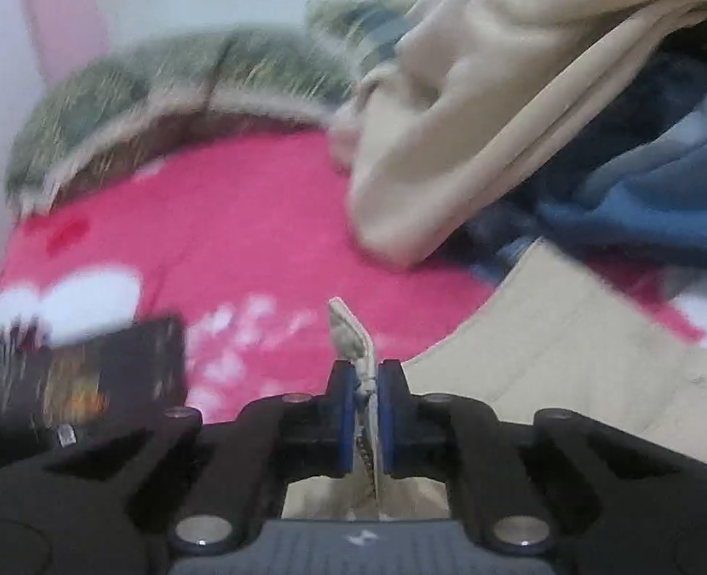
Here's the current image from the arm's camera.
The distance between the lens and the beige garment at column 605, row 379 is 19.3 cm.
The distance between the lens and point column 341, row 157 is 41.8 cm.
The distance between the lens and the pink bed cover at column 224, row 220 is 38.5 cm.
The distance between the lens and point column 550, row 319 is 21.3 cm.
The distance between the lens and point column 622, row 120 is 22.4 cm.
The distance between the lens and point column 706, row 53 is 18.9 cm.
